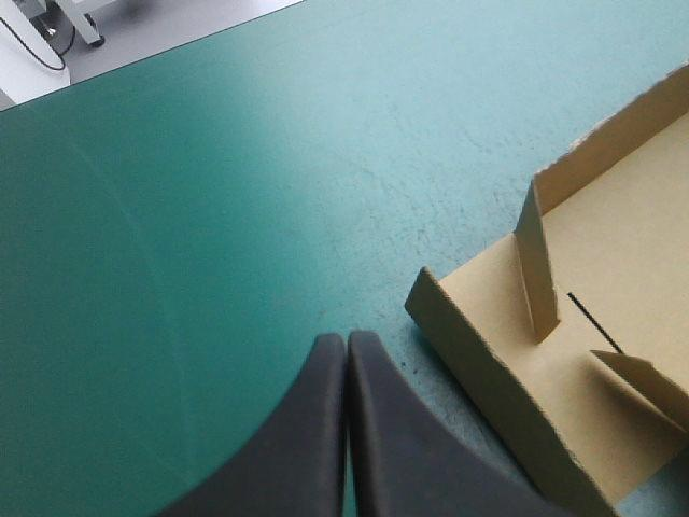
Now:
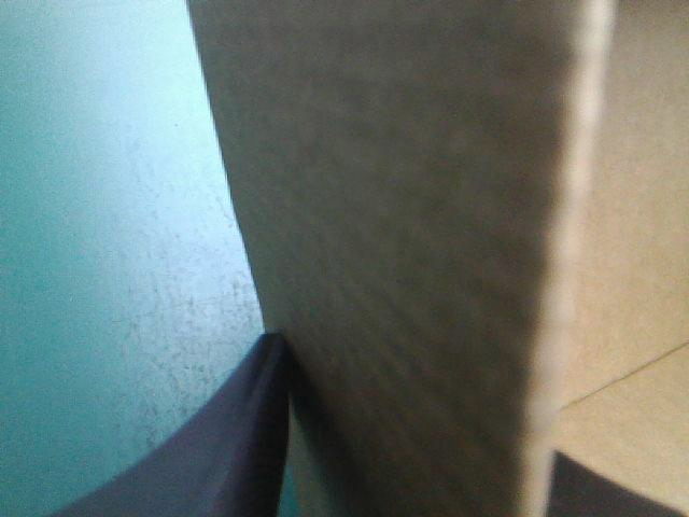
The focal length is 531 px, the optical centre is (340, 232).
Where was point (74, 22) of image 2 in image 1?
[348, 35]
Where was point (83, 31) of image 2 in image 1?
[356, 40]
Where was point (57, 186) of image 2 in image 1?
[358, 145]
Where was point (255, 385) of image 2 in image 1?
on the gripper
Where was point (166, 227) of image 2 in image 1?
[442, 161]
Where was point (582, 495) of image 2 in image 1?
on the gripper
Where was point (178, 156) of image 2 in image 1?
[441, 110]
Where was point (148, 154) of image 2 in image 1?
[418, 112]
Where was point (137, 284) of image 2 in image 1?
[428, 204]
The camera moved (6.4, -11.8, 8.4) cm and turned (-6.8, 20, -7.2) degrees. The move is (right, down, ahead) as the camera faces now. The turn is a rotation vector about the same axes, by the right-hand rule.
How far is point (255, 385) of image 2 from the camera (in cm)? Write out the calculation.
In image 1: it moves with the camera, so can't triangulate
Depth by eye: about 9.2 cm
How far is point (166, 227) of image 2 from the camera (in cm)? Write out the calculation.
In image 1: (442, 161)
Lens distortion: small
With the camera's turn undone = (442, 161) rotated by (6.8, -20, 7.2) degrees = (267, 98)
Parallax in y = 98 - 227 = -129 px
Pixels from centre = 98 - 232 = -134 px
Depth = (focal length * move down - pixels from centre * move ahead) / parallax = (531 * (-11.8) - (-134) * 8.4) / (-129) = (-6265.8 - (-1125.6)) / (-129) = -5140.2 / (-129) = 39.8 cm
